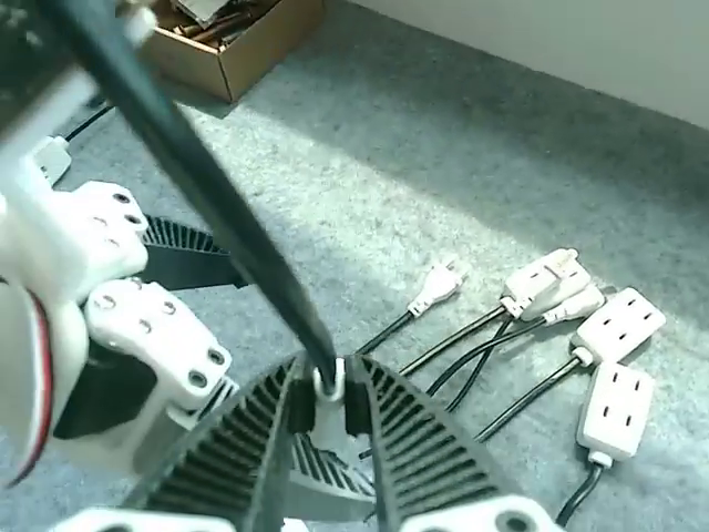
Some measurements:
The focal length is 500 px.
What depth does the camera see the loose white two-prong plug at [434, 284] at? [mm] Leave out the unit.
328
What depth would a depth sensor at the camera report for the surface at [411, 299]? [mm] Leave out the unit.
334
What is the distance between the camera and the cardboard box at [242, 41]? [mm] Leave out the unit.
415
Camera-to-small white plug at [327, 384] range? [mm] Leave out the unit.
117
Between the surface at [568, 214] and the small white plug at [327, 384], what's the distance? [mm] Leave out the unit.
304
